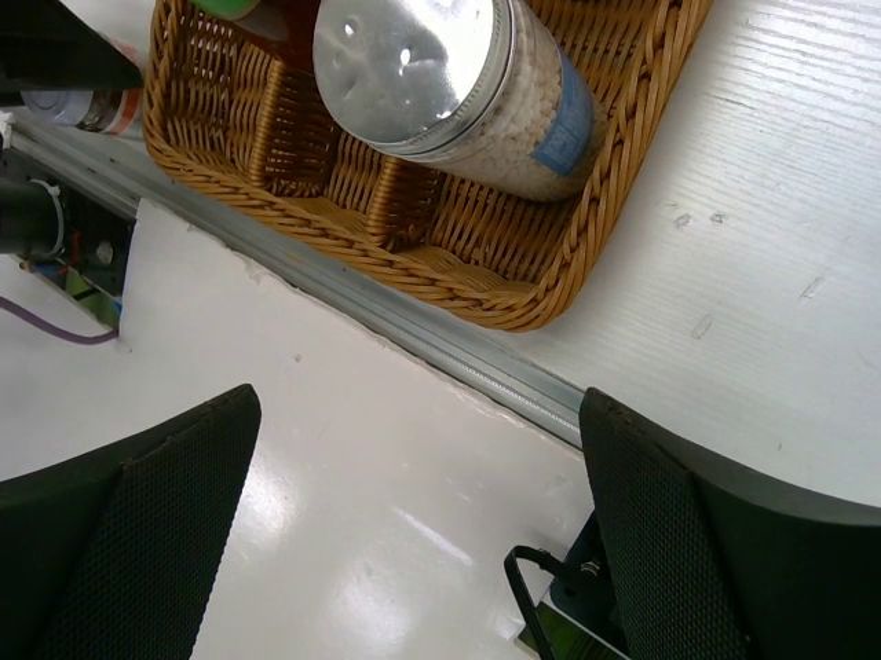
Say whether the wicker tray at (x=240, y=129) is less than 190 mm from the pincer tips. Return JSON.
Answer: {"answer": false}
